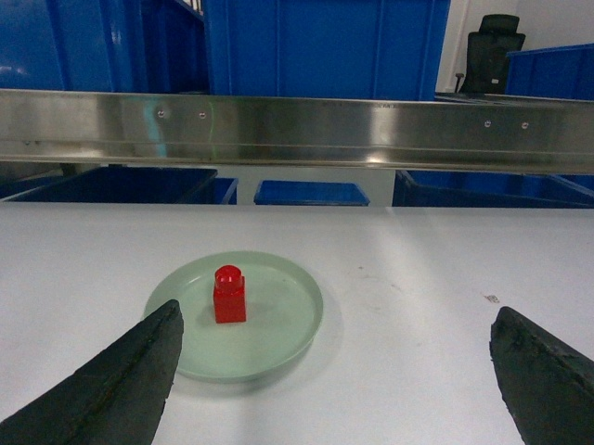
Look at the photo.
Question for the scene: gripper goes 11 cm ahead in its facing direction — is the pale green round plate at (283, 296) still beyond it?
Yes.

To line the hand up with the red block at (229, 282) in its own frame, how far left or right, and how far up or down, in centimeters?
Left 8.4 cm; down 15.4 cm.

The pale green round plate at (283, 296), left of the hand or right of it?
Left.

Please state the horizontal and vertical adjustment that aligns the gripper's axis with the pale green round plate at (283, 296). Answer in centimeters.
Left 3.5 cm; down 20.3 cm.

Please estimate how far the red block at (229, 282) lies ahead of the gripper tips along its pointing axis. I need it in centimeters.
20.8 cm.

